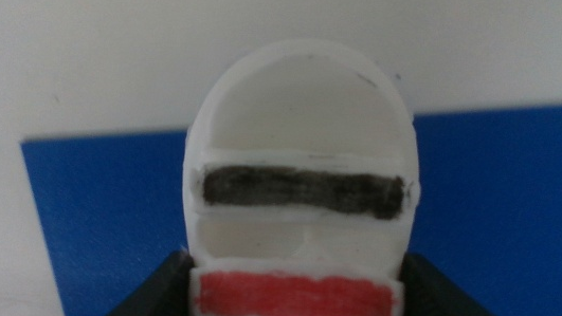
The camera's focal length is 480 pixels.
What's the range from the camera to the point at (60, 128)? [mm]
About 162 mm
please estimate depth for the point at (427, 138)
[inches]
About 5.9 in
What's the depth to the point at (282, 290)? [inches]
About 4.1 in
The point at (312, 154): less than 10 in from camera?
Yes
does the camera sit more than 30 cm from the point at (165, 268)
No
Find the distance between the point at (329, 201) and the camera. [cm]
About 10.8 cm
